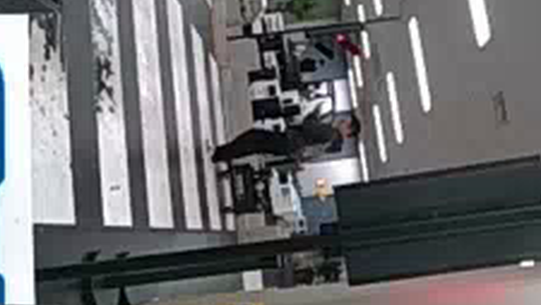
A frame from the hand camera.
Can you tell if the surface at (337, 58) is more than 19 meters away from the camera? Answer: No
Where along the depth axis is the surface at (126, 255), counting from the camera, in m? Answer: Approximately 2.95 meters.
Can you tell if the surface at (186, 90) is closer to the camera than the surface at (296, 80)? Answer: Yes
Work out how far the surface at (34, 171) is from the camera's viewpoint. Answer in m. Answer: I'd say 2.08 meters.
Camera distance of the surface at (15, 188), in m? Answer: Roughly 0.62 meters from the viewpoint.
